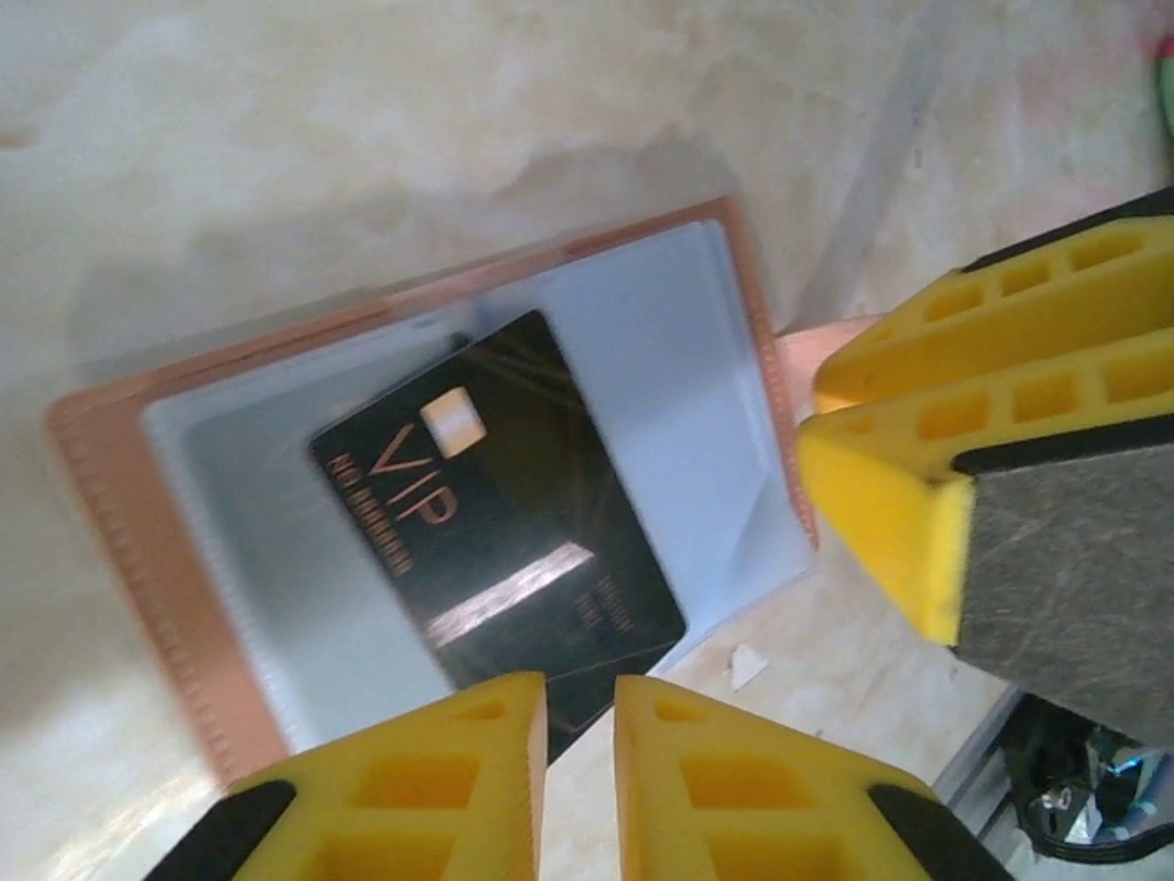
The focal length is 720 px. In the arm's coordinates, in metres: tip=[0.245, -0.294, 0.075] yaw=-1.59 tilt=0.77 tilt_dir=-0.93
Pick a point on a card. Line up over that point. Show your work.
Card: pixel (496, 533)
Going straight down, the gripper lands at: (414, 626)
Gap right in the image ≈ 0.017 m
Gap up in the image ≈ 0.016 m
Image right, in the arm's axes = (cos(yaw), sin(yaw)) = (cos(-1.59), sin(-1.59)) = (-0.019, -1.000)
Image up, in the arm's axes = (-sin(yaw), cos(yaw)) = (1.000, -0.019)
Move = gap right × image right + gap up × image up = 0.017 × (-0.019, -1.000) + 0.016 × (1.000, -0.019) = (0.016, -0.017) m
Goal = tip + move = (0.245, -0.294) + (0.016, -0.017) = (0.261, -0.311) m
Distance to move = √(0.016² + (-0.017)²) = 0.023 m
Lined up to begin with (within 0.02 m)? 0.023 ≥ 0.02, so no
